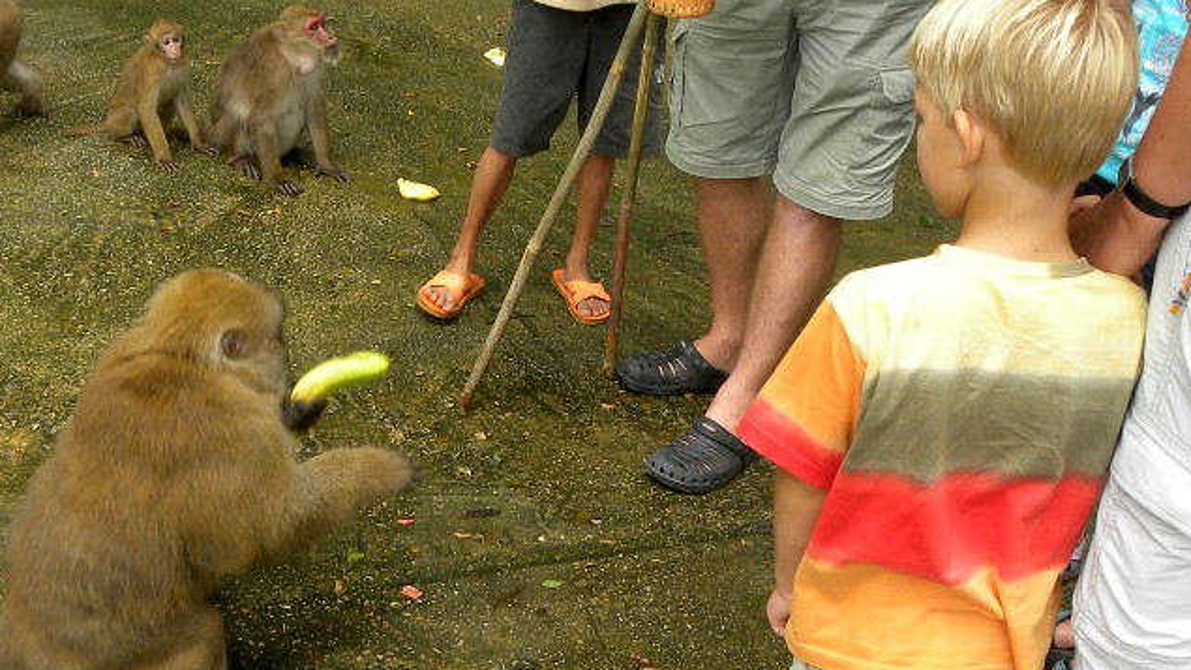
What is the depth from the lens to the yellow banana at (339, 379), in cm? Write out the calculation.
Edges: (290, 397), (388, 356)
Actual size across the line of sight ≈ 28.5 cm
Size in pixels = √((388 - 290)² + (397 - 356)²) = 106 px
Focal length ≈ 1410 px
Distance from the camera = focal length · actual size / size in pixels = 1410 · 28.5 / 106 = 379.1 cm
